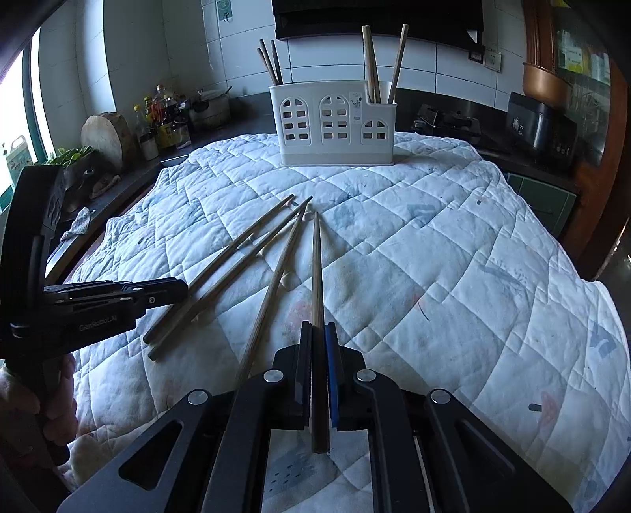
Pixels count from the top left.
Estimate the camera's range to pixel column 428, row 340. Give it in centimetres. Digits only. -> 15.3
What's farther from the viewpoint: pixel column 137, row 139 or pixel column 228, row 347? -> pixel column 137, row 139
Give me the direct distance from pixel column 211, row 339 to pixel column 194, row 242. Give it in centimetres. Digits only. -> 13.5
